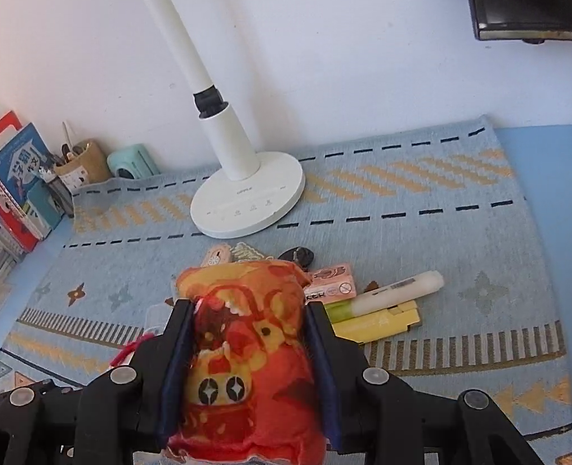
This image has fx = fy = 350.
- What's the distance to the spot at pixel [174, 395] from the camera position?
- 7.9 centimetres
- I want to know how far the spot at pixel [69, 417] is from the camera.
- 6.1 centimetres
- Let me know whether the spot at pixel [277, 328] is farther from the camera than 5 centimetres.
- yes
